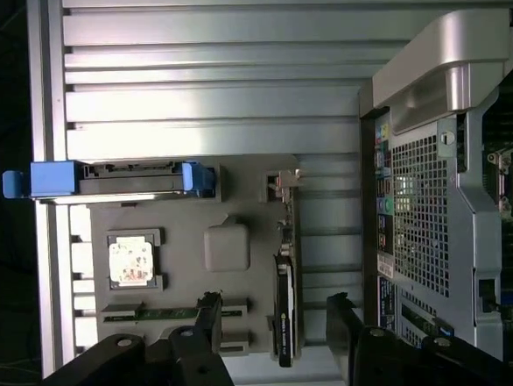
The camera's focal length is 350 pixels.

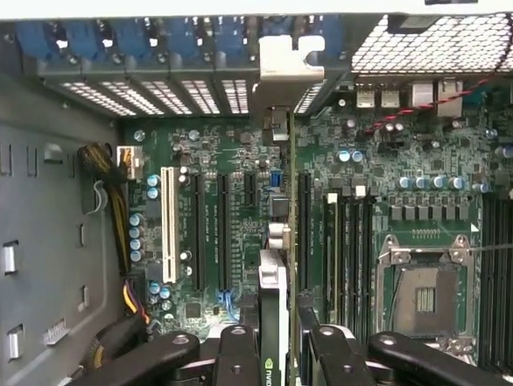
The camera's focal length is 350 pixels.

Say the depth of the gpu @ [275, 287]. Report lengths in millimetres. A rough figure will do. 139
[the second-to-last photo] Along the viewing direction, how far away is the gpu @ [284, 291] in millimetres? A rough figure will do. 288
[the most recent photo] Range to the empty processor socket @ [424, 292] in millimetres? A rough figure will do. 267
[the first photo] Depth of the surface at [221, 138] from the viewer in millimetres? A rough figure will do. 370
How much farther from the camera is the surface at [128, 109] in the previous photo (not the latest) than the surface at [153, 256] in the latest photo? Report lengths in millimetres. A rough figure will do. 101
